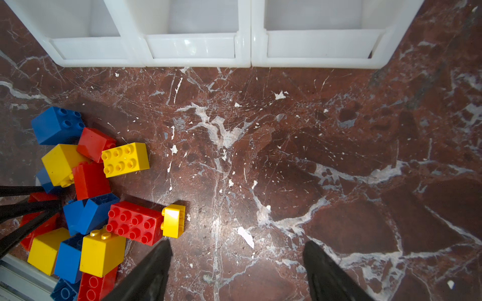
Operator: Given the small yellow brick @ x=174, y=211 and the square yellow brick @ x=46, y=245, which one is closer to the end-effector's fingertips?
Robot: small yellow brick
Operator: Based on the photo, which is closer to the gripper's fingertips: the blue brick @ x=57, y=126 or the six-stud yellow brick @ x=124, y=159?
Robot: six-stud yellow brick
